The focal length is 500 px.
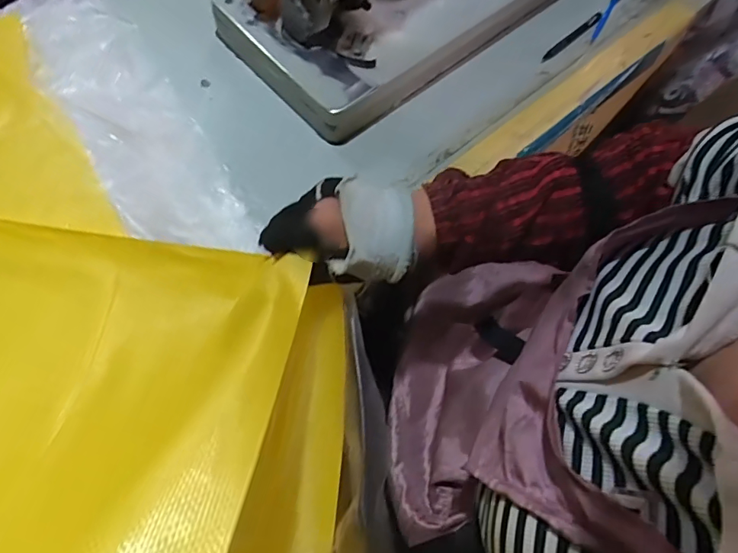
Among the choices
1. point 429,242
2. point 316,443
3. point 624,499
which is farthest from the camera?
point 316,443

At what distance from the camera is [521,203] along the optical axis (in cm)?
38.6

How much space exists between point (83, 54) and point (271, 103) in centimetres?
22.1

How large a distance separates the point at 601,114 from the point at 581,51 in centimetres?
13.3

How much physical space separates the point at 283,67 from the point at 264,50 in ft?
0.11

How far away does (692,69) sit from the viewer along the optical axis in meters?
0.83

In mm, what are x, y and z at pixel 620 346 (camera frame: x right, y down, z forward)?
(135, 38, 270)

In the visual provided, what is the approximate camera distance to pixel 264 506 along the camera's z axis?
41.0cm

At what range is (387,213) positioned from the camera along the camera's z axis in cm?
37.7

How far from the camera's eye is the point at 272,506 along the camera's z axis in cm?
40.9

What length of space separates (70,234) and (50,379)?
13.9cm

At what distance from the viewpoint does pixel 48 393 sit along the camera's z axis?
1.316 feet

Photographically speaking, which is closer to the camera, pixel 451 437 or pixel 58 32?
pixel 451 437

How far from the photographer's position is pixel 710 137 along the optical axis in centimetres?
34.1

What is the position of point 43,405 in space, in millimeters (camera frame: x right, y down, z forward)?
(-254, 101, 395)

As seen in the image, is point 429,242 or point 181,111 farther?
point 181,111

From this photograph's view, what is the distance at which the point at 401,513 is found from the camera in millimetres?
433

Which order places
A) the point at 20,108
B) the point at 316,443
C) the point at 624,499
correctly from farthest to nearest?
the point at 20,108
the point at 316,443
the point at 624,499

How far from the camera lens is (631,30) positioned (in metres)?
0.69

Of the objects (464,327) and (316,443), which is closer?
(316,443)

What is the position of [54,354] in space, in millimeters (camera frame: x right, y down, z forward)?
(-261, 65, 421)

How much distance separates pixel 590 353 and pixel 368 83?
0.39 m

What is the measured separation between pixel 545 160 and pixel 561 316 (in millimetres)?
143
